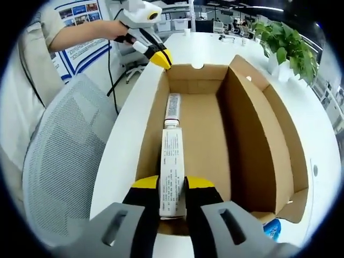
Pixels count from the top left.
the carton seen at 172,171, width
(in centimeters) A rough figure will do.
3 centimeters
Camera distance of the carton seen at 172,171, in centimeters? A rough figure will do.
12 centimeters
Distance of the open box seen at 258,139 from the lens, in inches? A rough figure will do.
5 inches
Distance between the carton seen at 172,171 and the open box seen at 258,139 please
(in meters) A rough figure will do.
0.12 meters
